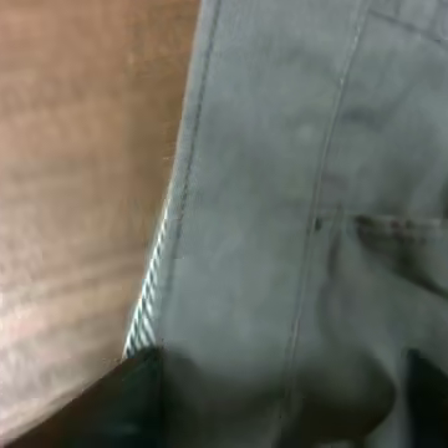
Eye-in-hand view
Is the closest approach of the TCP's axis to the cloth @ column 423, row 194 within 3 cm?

Nope

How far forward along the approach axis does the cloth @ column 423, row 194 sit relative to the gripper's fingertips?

Estimated 0.052 m.

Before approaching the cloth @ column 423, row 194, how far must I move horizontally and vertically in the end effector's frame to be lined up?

It's 0.047 m right and 0.023 m up in the gripper's frame.

